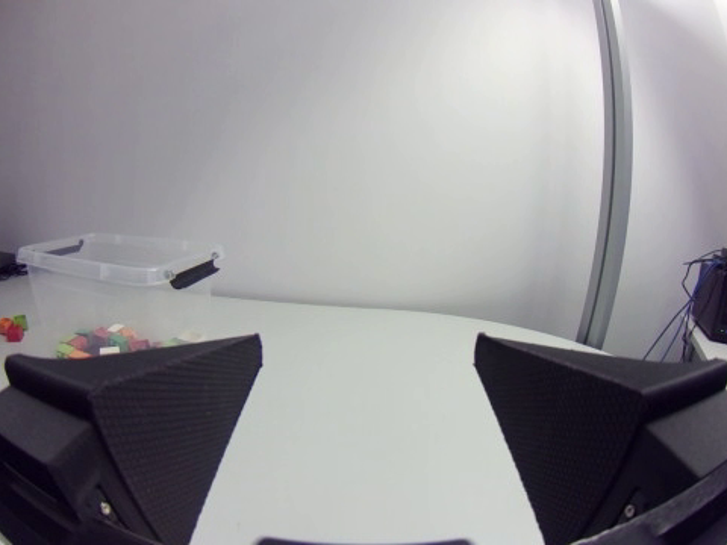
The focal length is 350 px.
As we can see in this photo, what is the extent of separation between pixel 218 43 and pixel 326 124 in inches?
14.51

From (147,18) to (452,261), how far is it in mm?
1082

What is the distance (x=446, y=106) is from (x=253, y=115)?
17.93 inches

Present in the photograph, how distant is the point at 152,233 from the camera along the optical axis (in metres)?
0.76

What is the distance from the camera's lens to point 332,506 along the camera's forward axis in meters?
0.25

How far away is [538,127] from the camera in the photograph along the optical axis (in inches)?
29.70

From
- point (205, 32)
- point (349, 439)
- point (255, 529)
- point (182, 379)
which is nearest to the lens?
point (182, 379)

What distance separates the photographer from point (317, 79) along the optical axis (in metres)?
0.70

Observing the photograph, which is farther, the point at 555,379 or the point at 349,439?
the point at 349,439

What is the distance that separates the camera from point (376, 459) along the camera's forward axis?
31.7cm

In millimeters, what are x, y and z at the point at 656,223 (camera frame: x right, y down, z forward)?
(973, -149, 830)

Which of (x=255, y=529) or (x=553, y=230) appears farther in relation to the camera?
(x=553, y=230)

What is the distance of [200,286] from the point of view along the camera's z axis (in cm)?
42.1

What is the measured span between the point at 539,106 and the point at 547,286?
0.49 meters

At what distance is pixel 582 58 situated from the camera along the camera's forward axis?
707 millimetres

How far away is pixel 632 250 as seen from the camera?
0.84 metres

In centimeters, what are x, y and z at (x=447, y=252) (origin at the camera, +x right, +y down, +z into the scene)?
(20.3, -4.9, 81.5)
